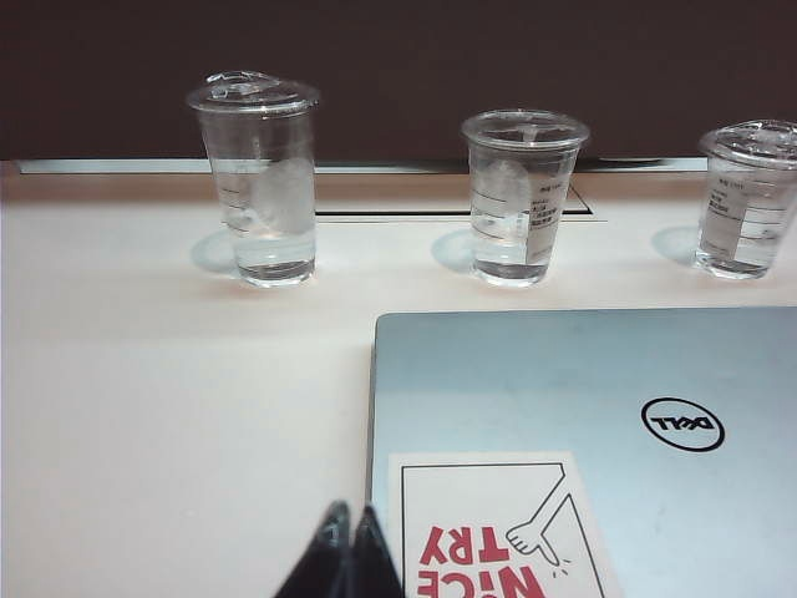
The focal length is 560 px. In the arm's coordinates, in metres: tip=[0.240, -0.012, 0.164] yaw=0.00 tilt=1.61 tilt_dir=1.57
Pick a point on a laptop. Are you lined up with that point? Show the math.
Laptop: at (585, 410)
Where the gripper would land if lowered vertically: below the image
Offset right in the image ≈ 0.104 m
Offset up in the image ≈ 0.184 m
Image right, in the arm's axes = (cos(yaw), sin(yaw)) = (cos(0.00), sin(0.00)) = (1.000, 0.000)
Image up, in the arm's axes = (-sin(yaw), cos(yaw)) = (0.000, 1.000)
Move = offset right · image right + offset up · image up = 0.104 · (1.000, 0.000) + 0.184 · (0.000, 1.000) = (0.104, 0.184) m
New position = tip + move = (0.240, -0.012) + (0.104, 0.184) = (0.344, 0.172) m
Distance to move = √(0.104² + 0.184²) = 0.211 m
Lined up (within 0.02 m)? 0.211 ≥ 0.02, so no
